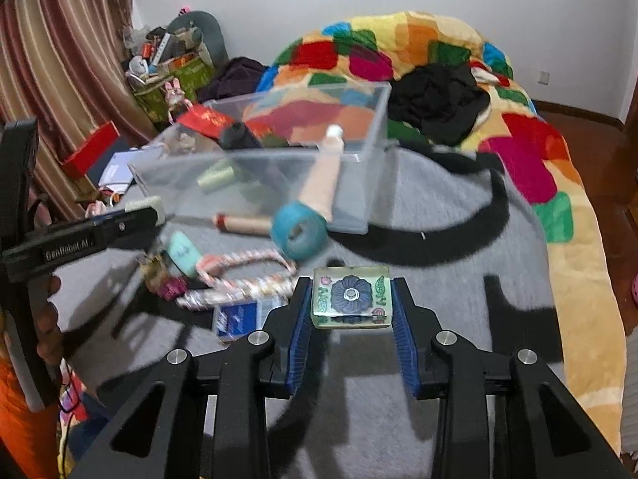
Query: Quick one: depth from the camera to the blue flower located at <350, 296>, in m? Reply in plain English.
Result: Relative to the camera, the blue flower located at <350, 296> sits at a depth of 0.112 m.
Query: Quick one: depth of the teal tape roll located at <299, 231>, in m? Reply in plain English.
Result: Relative to the camera, the teal tape roll located at <299, 231> sits at a depth of 0.184 m.
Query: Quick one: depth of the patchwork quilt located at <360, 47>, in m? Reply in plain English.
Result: Relative to the camera, the patchwork quilt located at <360, 47> sits at a depth of 0.737 m.
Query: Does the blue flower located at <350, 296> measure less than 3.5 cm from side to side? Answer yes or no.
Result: Yes
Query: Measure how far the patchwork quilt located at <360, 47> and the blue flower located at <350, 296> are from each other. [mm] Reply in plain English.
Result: A string stretched from the patchwork quilt located at <360, 47> to the blue flower located at <350, 296> would measure 844 mm.
